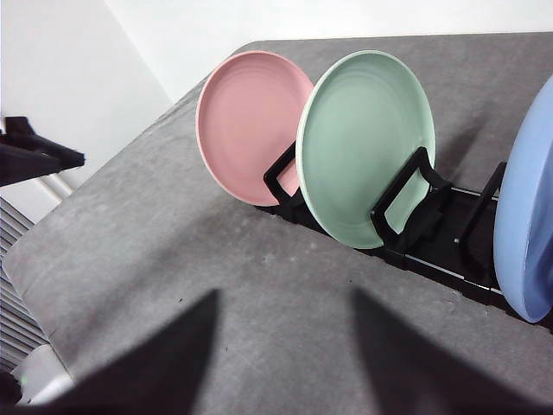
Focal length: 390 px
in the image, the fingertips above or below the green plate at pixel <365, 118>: below
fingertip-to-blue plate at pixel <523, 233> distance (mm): 168
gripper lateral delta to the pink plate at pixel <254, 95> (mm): left 39
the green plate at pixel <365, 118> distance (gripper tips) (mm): 331
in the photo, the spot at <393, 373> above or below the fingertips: below
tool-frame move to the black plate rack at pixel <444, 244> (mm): right 170, down 114 and forward 265
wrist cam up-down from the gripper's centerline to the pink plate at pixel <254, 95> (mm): up 21
